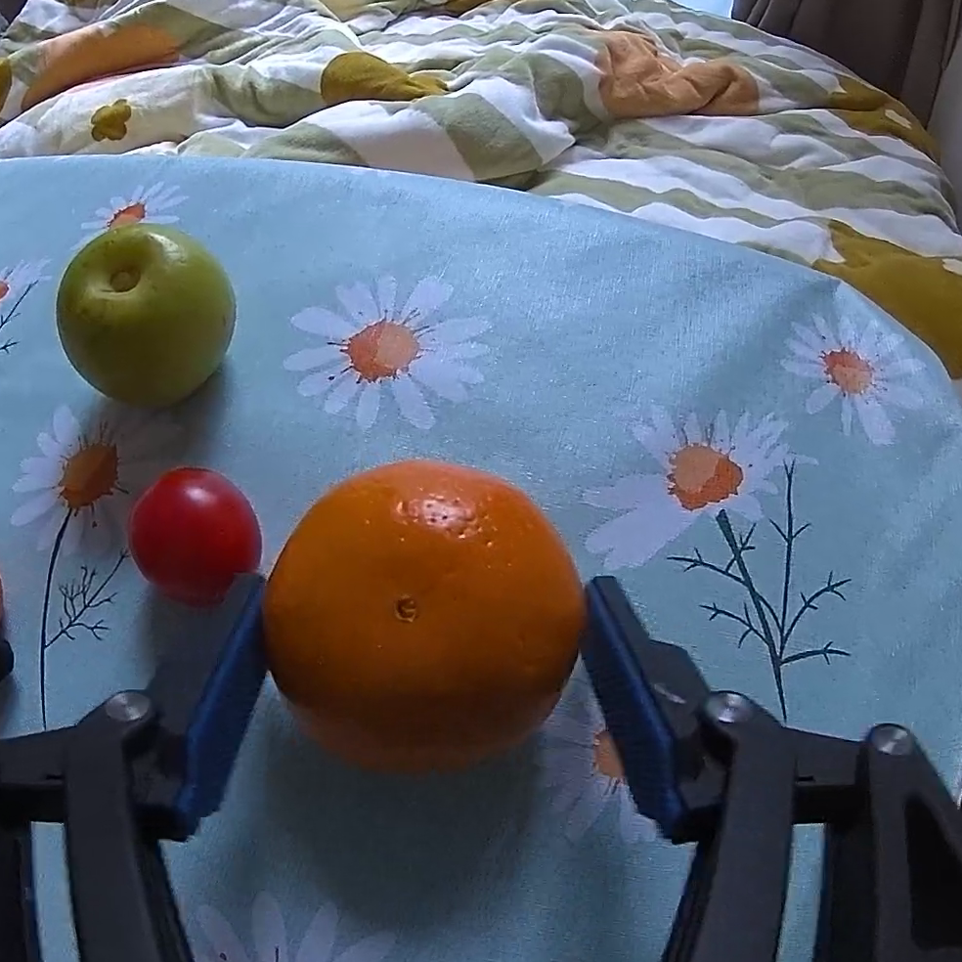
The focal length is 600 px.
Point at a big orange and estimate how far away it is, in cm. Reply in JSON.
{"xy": [423, 600], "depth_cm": 8.9}
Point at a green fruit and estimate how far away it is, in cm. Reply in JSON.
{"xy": [147, 305], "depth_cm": 13.9}
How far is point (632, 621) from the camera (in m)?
0.096
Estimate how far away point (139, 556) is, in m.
0.128
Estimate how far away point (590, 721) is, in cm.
11.9
